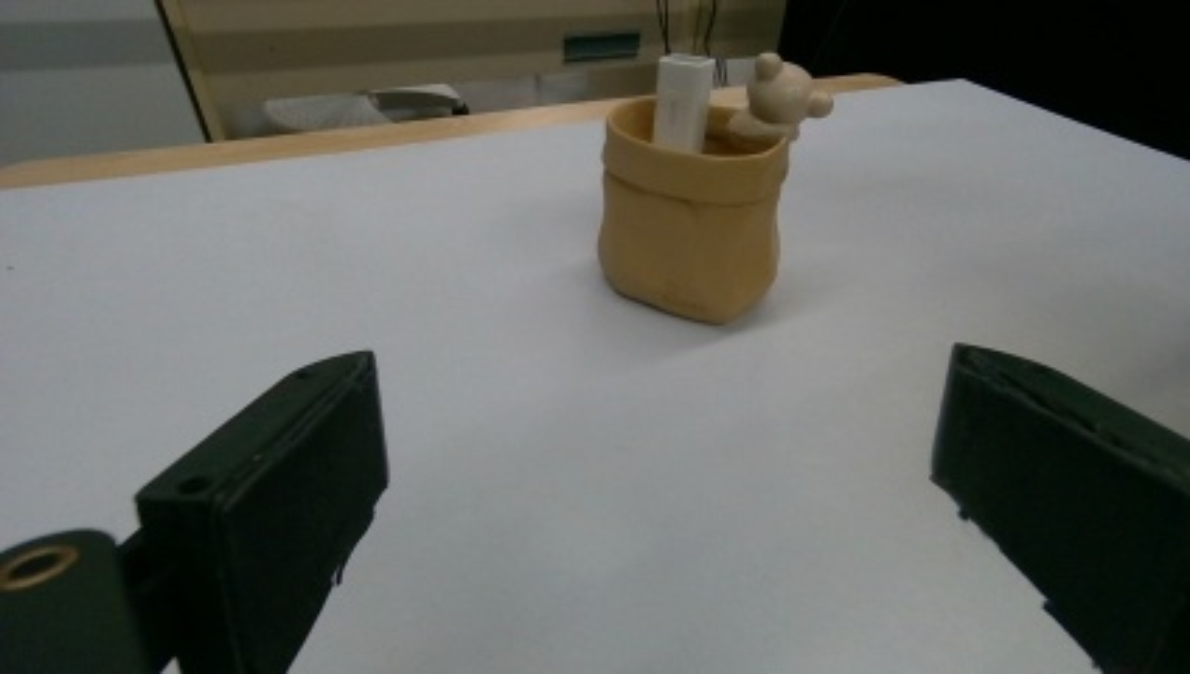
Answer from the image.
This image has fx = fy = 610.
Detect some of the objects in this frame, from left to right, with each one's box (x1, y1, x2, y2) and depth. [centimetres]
tan pen holder: [598, 98, 789, 323]; 24.8 cm
white rectangular stick: [654, 53, 713, 152]; 24.3 cm
beige bear figurine: [727, 53, 834, 149]; 23.9 cm

